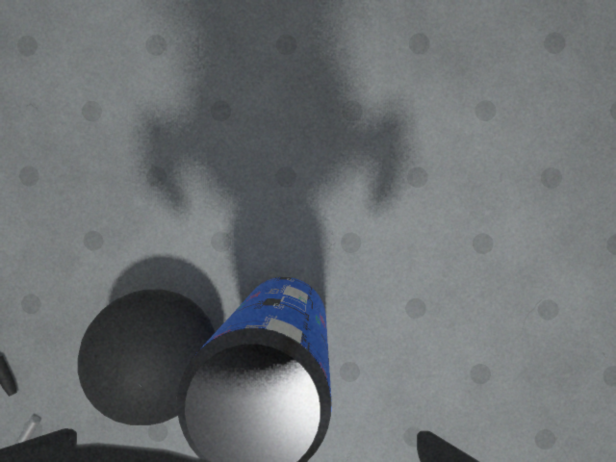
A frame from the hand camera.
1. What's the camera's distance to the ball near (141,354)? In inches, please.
Depth: 8.1 in.
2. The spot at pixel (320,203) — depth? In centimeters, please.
That's 27.3 cm.
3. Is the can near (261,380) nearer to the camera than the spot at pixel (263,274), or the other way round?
The can near (261,380) is closer.
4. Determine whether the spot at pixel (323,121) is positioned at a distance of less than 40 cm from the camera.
yes
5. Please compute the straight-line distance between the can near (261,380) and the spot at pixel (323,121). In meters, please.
Best guess: 0.178 m.
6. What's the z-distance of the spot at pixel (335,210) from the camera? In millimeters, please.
I'd estimate 272 mm.
